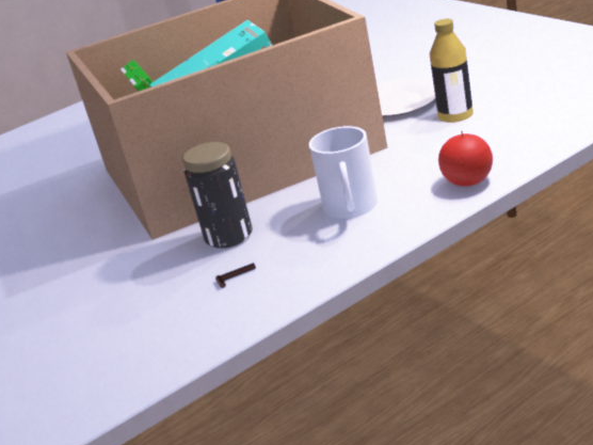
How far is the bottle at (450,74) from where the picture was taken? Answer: 1.49 m
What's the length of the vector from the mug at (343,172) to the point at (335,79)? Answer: 0.21 m
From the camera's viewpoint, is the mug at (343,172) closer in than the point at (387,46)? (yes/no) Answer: Yes
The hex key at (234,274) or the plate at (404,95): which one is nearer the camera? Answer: The hex key
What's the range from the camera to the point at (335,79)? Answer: 1.42 m
